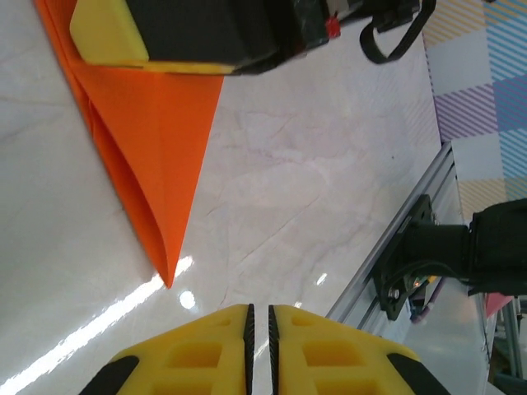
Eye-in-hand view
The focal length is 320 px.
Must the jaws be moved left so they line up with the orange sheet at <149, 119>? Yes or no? Yes.
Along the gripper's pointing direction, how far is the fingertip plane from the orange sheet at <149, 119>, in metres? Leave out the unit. 0.092
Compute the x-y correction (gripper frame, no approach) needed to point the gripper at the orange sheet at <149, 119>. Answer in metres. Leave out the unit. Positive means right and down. -0.054, -0.038
